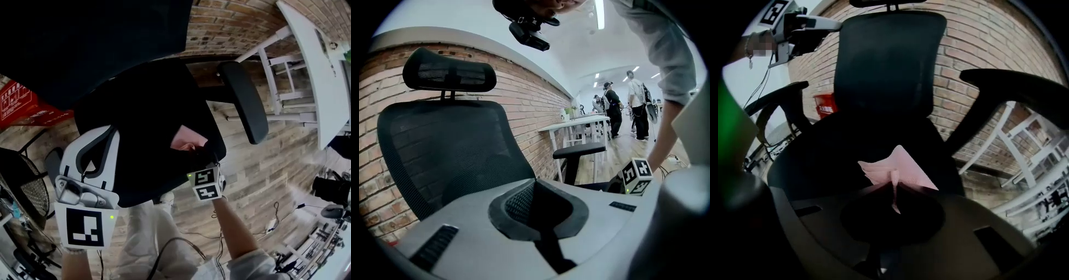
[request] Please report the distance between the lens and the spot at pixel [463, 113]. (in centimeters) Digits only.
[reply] 26.9
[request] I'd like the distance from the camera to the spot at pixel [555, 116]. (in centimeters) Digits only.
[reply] 145.5
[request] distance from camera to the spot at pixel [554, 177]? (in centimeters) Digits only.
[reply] 110.9
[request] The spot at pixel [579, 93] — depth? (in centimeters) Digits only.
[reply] 388.5
